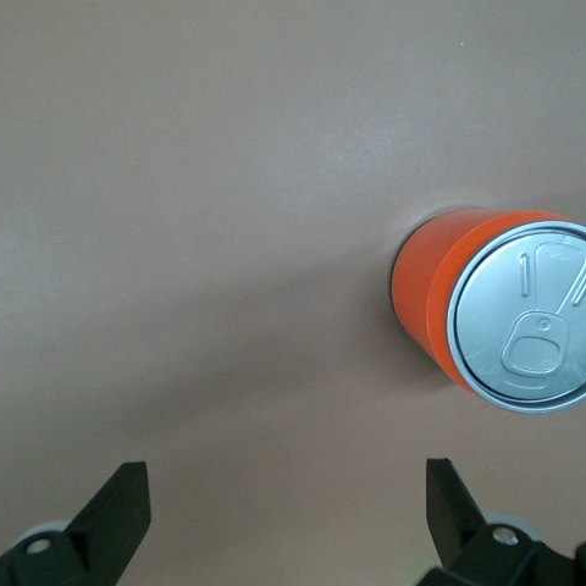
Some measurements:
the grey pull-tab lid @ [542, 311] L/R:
right
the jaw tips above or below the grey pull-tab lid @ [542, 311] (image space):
below
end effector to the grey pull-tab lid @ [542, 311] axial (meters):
0.23
